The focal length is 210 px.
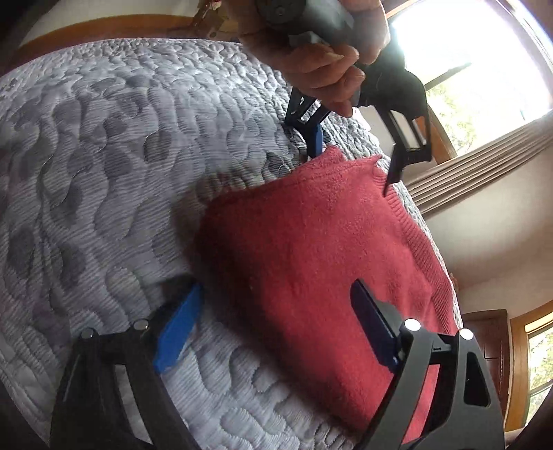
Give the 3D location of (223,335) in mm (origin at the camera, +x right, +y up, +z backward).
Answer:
(-32, -63, -108)

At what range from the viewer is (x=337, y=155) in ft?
0.689

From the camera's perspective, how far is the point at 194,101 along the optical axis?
158mm

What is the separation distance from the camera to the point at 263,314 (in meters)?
0.122

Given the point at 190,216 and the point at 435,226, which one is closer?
the point at 190,216

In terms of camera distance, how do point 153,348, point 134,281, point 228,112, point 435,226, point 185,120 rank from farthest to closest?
point 435,226
point 228,112
point 185,120
point 134,281
point 153,348

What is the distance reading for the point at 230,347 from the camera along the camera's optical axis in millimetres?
108

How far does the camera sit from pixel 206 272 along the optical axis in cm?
11.5

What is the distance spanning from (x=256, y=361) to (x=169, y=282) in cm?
7.2

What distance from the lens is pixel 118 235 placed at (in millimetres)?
84

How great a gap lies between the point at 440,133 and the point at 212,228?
1.850m

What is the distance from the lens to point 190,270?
109 mm

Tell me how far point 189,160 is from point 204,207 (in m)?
0.034

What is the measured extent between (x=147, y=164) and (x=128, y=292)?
0.073 meters

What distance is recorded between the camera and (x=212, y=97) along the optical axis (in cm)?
17.3

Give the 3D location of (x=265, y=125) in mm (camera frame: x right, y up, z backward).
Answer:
(-13, 105, -203)

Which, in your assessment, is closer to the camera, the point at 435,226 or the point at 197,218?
the point at 197,218

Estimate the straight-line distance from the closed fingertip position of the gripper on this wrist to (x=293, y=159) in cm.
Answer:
13.3

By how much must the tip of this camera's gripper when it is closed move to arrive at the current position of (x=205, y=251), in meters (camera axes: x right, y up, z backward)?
(-0.043, 0.022, 0.011)

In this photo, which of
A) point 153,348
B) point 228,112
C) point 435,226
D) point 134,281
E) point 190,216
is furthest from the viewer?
point 435,226

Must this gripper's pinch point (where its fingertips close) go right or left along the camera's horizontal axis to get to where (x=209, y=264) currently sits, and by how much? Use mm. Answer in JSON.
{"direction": "left", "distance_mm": 41}

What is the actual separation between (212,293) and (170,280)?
26 mm

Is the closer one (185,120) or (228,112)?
(185,120)

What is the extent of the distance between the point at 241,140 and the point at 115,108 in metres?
0.112

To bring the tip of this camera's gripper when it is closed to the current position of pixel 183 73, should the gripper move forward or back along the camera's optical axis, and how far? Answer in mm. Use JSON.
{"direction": "forward", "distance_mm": 31}

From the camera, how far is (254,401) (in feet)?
0.335

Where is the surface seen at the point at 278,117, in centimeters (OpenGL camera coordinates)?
(0.0, 12.7, -22.4)
